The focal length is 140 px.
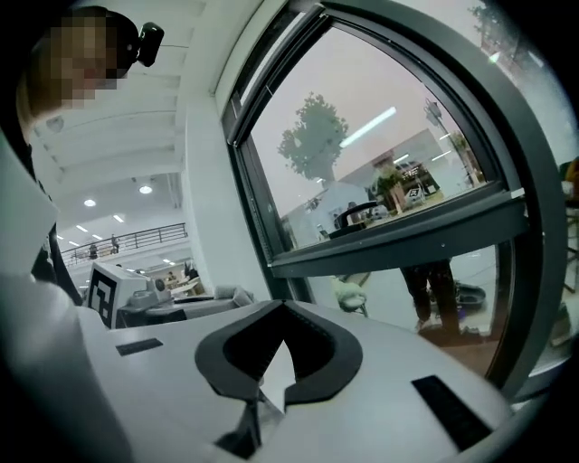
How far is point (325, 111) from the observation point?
34.9 centimetres

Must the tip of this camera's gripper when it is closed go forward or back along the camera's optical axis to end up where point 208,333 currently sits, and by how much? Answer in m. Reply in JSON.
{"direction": "back", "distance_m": 0.050}

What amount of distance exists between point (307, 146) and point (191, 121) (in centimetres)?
84.9

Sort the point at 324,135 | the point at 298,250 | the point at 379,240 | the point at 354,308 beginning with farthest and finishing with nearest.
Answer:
the point at 354,308, the point at 298,250, the point at 324,135, the point at 379,240

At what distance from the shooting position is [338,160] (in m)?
0.372

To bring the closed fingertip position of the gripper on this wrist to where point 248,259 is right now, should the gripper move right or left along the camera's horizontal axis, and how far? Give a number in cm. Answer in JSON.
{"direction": "left", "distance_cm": 18.4}

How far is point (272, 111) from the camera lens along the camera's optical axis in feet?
1.667

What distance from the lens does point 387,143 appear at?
25.7 cm

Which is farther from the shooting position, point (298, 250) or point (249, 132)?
point (249, 132)

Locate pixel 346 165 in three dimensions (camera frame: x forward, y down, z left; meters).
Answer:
(0.357, -0.197, -0.174)

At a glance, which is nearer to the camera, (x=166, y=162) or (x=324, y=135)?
(x=324, y=135)

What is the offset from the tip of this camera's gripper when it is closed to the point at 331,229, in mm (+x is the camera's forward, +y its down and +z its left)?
(339, -64, -155)

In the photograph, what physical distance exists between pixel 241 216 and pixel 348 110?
0.634m

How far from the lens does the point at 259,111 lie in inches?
21.43

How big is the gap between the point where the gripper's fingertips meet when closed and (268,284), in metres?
0.600

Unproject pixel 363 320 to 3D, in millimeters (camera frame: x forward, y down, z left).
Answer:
(67, 52, -45)

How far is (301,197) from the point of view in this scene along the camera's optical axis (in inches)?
20.50

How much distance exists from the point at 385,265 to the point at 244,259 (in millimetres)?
574

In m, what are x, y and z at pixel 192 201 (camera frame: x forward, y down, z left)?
(0.575, -0.151, 0.455)

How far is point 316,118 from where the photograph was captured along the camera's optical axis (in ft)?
1.251

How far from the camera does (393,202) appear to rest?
0.930 feet

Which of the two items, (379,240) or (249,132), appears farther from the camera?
(249,132)

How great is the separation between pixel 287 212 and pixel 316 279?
0.477 metres

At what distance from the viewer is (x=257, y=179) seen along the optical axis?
68.7 cm

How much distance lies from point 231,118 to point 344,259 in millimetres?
1001

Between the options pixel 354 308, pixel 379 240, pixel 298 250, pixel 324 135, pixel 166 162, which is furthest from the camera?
pixel 166 162

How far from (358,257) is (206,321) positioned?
13.66 inches
